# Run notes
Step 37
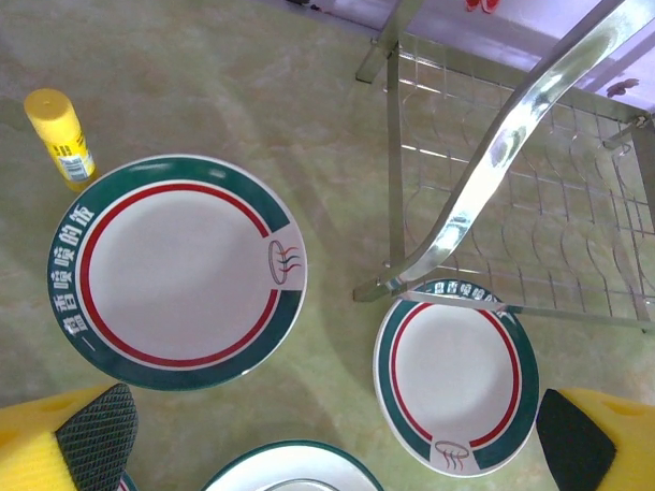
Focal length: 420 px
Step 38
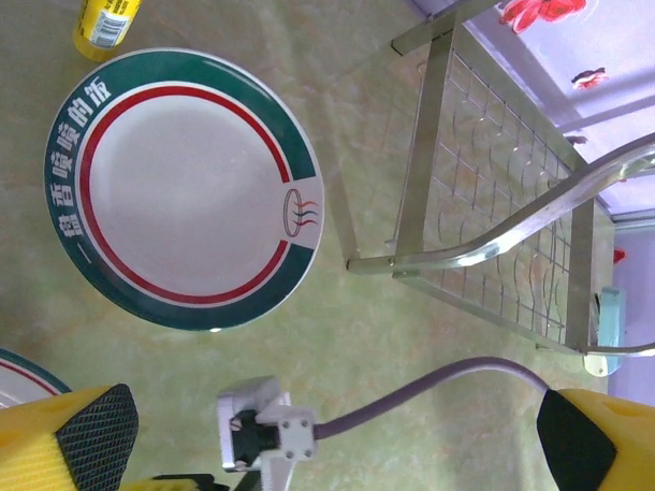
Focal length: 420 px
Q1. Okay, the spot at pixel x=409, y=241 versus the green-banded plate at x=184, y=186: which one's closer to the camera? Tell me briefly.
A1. The green-banded plate at x=184, y=186, by the look of it.

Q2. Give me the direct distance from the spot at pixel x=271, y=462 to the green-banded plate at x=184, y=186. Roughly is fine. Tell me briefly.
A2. Roughly 20 centimetres.

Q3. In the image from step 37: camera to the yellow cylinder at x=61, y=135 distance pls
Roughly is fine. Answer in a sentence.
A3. The yellow cylinder at x=61, y=135 sits about 28 centimetres away.

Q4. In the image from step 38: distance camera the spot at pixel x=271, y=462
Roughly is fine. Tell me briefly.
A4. Approximately 20 centimetres.

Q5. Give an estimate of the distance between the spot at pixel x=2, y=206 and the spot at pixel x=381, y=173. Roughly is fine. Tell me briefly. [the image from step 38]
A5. About 32 centimetres apart.

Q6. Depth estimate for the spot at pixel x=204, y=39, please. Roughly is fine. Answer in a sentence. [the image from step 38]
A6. The spot at pixel x=204, y=39 sits about 33 centimetres away.

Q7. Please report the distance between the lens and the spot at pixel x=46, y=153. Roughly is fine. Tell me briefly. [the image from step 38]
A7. 24 centimetres, roughly.

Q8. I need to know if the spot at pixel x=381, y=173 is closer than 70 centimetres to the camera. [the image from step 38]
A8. Yes.

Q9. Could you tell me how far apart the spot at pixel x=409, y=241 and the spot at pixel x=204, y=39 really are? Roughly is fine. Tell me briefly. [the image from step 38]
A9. Around 24 centimetres.

